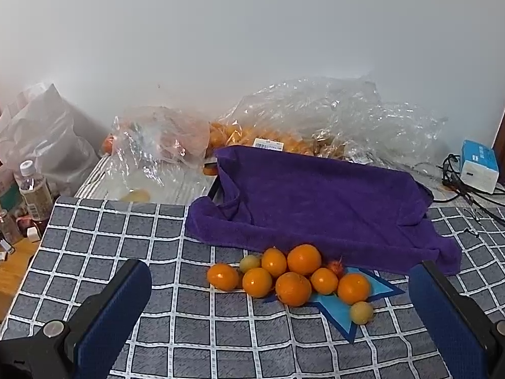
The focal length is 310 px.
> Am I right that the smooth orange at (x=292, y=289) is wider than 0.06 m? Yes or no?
No
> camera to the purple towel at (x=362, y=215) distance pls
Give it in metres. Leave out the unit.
0.469
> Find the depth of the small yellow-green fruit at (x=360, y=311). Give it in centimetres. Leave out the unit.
30.7
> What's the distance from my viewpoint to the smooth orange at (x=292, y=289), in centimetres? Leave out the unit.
31.8
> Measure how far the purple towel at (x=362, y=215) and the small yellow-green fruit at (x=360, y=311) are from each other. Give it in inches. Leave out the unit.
7.4
